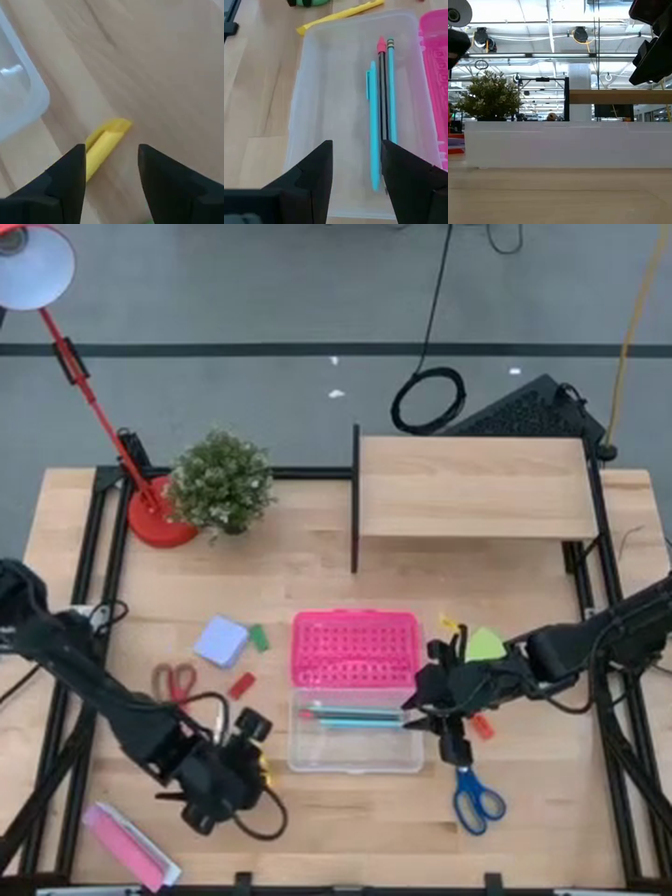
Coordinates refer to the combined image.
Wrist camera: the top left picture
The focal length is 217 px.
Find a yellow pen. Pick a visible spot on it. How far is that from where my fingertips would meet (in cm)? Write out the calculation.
Where the fingertips would meet: pixel (113, 154), depth ≈ 11.0 cm
Yellow pen: pixel (104, 145), depth ≈ 13.6 cm
Forward = object depth - fingertip depth = 13.6 - 11.0 = 2.6 cm
Right of the fingertips ≈ -0.3 cm
Down from the fingertips ≈ -0.1 cm
Straight-line distance = √(forward² + right² + down²) = √(2.6² + (-0.3)² + (-0.1)²) = 2.6 cm
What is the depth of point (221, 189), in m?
0.062
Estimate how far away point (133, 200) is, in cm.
13.7
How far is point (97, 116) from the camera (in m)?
0.148
